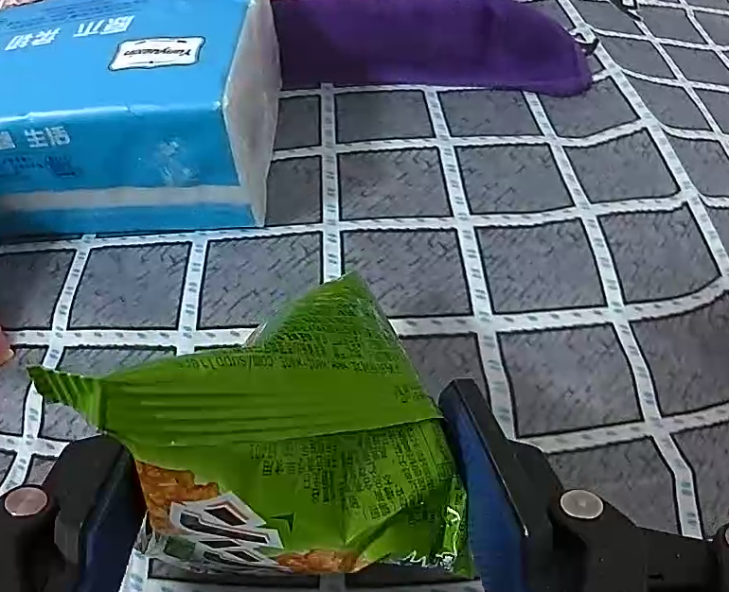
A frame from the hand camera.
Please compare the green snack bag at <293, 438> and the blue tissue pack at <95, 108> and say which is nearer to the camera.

the green snack bag

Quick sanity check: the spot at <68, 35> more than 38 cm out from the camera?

no

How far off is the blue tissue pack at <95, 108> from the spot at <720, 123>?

24.2 cm

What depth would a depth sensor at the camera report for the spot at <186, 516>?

8.9 cm

